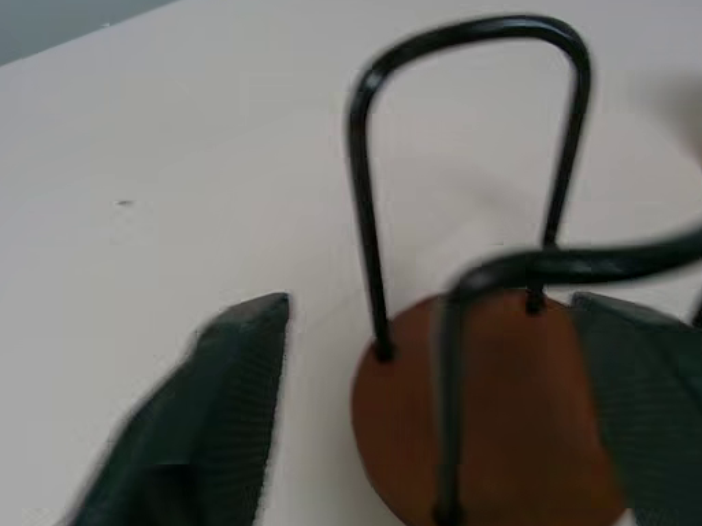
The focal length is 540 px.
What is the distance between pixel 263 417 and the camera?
83 millimetres

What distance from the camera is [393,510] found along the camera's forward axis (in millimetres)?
161

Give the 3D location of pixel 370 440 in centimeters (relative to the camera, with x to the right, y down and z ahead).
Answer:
(0.6, 5.8, 17.5)

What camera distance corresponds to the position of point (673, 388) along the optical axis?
6.7 centimetres

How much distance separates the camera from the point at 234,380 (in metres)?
0.071

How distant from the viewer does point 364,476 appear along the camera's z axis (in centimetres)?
17.4

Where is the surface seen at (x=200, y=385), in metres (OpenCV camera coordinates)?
(-0.019, 0.015, 0.068)

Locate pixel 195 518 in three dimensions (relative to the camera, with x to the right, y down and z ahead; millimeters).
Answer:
(-18, 30, 63)

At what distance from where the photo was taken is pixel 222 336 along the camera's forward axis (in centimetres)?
7.9

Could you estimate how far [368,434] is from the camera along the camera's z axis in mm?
176

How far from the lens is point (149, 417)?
2.56 inches

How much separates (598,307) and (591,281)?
0.024 meters

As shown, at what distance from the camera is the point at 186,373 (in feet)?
0.232
